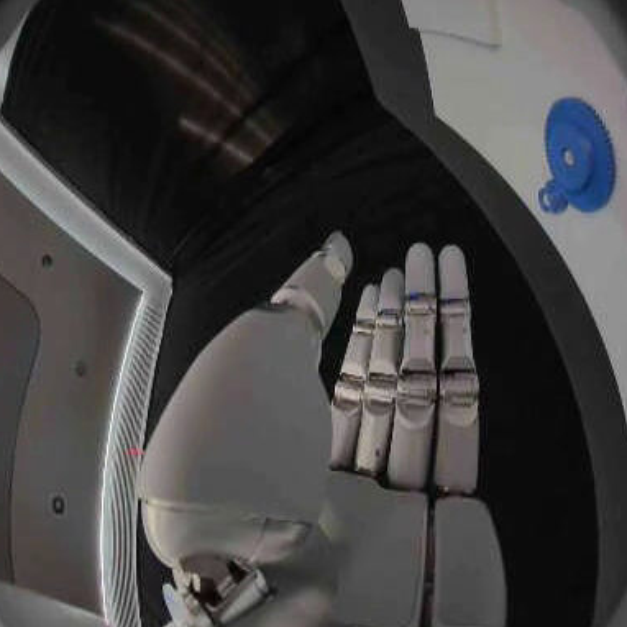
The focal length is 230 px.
| farther from lens, the point at x=378, y=151 or the point at x=186, y=335 | the point at x=186, y=335 |
| Distance (the point at x=378, y=151, the point at x=160, y=146) | 1.13 m |
| estimated 3D distance, the point at x=146, y=292 to the point at x=186, y=335 | 0.54 m |
| depth separation the point at x=130, y=199 to the point at x=146, y=292 | 0.30 m |
| distance camera to the point at x=160, y=146 | 0.91 m |
